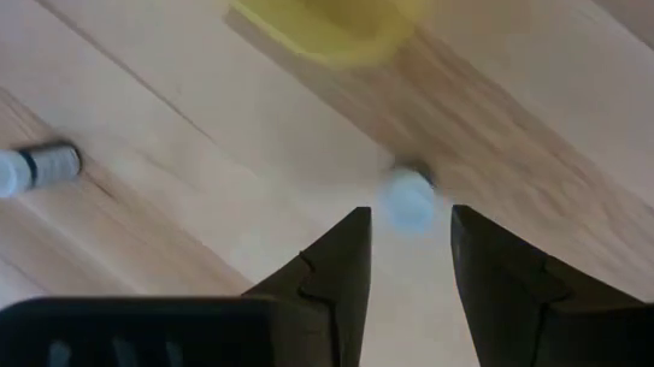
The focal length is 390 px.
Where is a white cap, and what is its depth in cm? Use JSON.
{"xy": [10, 171], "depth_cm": 14.5}
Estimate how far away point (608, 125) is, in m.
0.146
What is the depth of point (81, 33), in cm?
16.4
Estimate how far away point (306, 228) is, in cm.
16.9
